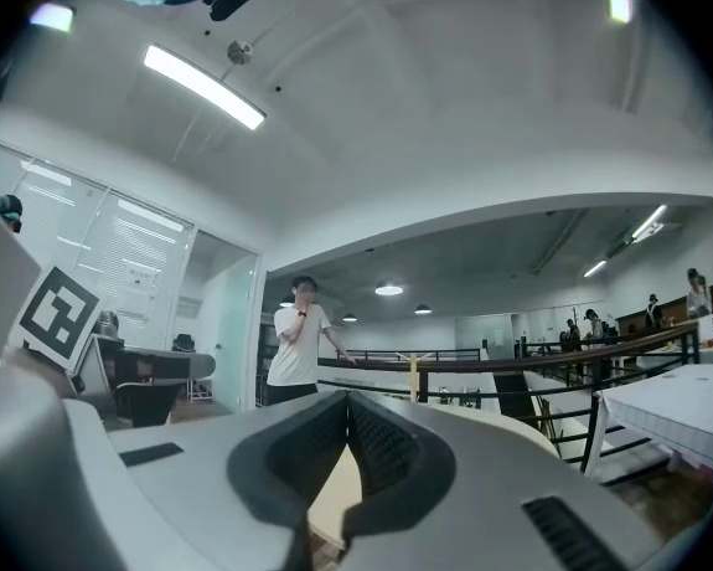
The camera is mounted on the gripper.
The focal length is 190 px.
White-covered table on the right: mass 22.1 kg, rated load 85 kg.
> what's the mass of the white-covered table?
The white-covered table has a mass of 22.1 kg.
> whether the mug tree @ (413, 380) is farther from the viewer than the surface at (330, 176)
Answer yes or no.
no
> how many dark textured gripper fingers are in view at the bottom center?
There are two dark gripper fingers in view.
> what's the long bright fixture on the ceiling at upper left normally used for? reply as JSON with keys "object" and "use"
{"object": "ceiling light", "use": "lighting the room"}
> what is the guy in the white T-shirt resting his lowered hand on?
His lowered hand is resting on the railing.
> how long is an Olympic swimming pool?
An Olympic swimming pool is 50 meters long.
